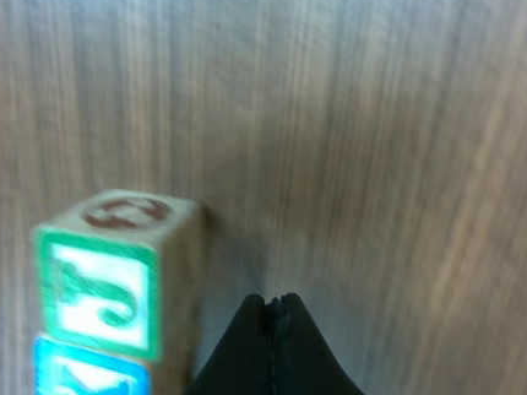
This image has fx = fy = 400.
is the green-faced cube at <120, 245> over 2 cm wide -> Yes
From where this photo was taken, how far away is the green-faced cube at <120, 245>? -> 86 mm
